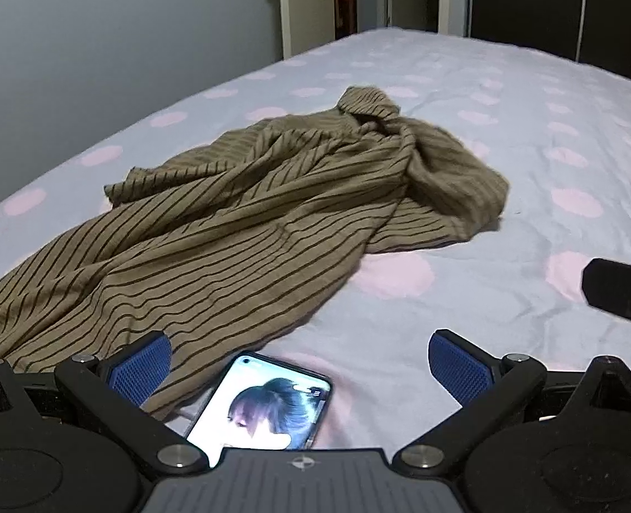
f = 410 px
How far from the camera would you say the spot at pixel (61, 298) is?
I'd say 0.274m.

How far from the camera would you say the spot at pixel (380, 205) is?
I'd say 0.378m.

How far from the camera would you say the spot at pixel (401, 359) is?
I'd say 0.265m.

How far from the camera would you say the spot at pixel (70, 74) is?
I'd say 1.127m.

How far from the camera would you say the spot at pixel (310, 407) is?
I'd say 0.234m.

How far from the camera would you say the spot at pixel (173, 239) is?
I'd say 0.315m.

